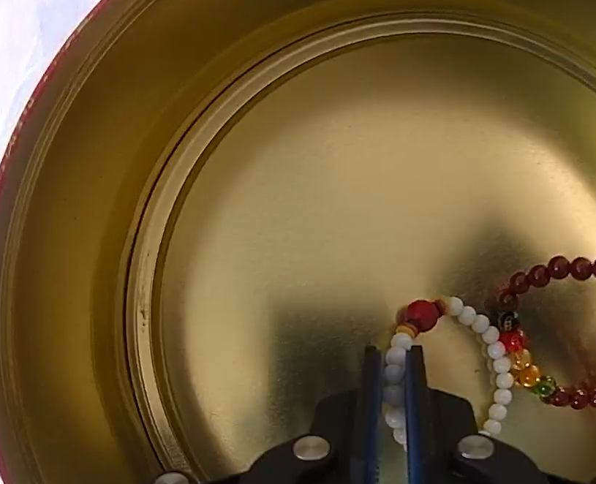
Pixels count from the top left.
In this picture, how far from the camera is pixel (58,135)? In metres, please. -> About 0.097 metres.
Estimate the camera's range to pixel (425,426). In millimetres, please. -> 81 millimetres, roughly.
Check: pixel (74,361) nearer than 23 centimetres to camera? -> yes
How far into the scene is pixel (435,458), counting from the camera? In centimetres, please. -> It's 7.3 centimetres away.
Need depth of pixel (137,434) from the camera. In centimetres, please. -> 13.8 centimetres, roughly.
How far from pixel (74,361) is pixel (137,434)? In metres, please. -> Roughly 0.039 metres in a straight line.
